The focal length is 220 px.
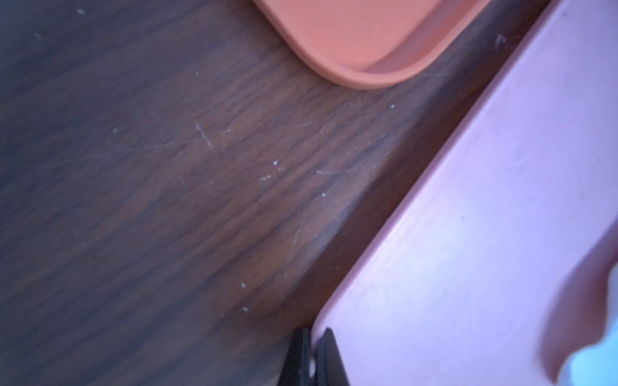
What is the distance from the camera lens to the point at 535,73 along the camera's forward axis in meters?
0.095

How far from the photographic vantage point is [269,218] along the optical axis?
0.275ft

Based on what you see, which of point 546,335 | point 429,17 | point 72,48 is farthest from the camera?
point 546,335

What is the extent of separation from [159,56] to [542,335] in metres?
0.221

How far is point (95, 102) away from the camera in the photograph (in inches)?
2.71

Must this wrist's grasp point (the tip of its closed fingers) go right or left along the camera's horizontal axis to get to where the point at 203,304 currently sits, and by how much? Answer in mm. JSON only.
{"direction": "left", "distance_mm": 40}

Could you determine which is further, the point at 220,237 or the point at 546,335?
the point at 546,335

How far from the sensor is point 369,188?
9.0 cm

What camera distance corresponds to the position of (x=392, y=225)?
0.289 ft

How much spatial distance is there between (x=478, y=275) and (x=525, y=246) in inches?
1.16

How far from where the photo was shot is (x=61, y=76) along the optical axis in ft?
0.218

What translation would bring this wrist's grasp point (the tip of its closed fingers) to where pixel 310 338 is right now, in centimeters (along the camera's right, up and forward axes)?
(0.1, -0.2, -0.9)

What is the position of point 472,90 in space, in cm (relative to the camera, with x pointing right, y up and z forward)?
(7.1, 4.3, 9.3)

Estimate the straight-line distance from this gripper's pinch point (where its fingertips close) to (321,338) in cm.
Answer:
1.4

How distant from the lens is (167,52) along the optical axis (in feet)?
0.231

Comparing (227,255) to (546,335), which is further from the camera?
(546,335)

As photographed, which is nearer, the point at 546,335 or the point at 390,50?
the point at 390,50

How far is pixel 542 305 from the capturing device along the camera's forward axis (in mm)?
118

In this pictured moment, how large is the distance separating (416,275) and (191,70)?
11.8cm

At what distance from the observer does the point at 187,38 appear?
0.233ft

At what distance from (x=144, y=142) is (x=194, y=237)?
3.5 centimetres

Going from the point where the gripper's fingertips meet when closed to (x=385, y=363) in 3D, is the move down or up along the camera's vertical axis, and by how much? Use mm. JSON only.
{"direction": "down", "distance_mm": 23}

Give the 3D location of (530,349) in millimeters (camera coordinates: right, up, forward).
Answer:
(126, -81, 122)

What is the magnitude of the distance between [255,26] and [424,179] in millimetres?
82

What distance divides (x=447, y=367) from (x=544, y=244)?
0.256 feet

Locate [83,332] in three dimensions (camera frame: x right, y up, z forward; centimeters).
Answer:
(-8.1, -4.6, 7.7)

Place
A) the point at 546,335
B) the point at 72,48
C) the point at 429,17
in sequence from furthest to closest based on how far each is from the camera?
1. the point at 546,335
2. the point at 429,17
3. the point at 72,48
